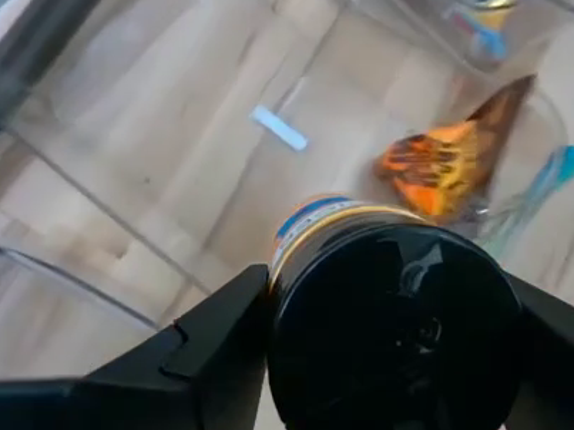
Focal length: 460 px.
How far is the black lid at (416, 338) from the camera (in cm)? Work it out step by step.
Physical span ≈ 4.3 cm
Endpoints: (273, 340), (515, 338)
Apparent span = √((515 − 273)² + (340 − 338)²) = 242 px
Depth = focal length × physical span ÷ apparent span = 460 × 4.3 ÷ 242 = 8.2 cm
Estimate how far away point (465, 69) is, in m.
0.325
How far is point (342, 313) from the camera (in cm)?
7.7
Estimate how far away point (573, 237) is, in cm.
33.0
